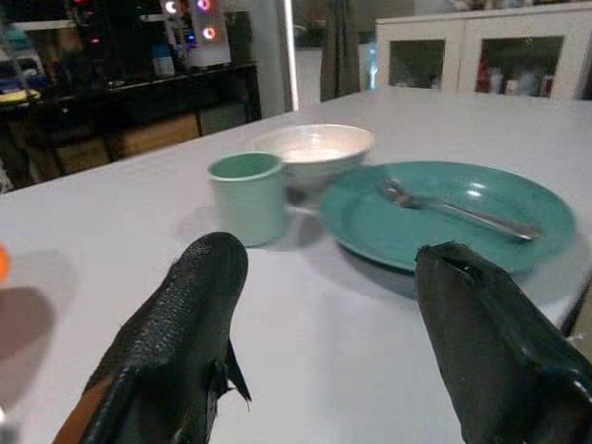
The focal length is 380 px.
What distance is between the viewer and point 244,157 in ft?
1.360

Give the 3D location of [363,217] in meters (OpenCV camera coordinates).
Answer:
(0.071, -0.009, 0.404)

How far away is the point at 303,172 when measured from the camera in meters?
0.424

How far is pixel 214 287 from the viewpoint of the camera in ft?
0.247

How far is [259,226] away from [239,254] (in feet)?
0.917

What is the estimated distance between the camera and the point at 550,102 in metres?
0.820

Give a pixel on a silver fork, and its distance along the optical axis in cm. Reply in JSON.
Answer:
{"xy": [453, 209], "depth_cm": 39.4}

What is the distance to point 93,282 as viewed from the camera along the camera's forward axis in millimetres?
360

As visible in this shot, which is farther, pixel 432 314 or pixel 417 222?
pixel 417 222

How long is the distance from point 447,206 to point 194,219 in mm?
291

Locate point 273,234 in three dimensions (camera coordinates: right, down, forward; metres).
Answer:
(-0.024, 0.008, 0.386)

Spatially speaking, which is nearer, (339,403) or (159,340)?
(159,340)

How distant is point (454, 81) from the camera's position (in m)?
1.209

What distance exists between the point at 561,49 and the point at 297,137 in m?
0.908

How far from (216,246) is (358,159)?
14.12 inches

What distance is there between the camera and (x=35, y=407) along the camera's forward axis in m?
0.245

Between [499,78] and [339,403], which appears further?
[499,78]

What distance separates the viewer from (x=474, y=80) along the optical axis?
1167 mm

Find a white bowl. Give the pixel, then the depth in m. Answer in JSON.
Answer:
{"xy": [314, 149], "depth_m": 0.543}

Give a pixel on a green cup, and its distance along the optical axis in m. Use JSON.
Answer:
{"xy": [248, 195], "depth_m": 0.357}
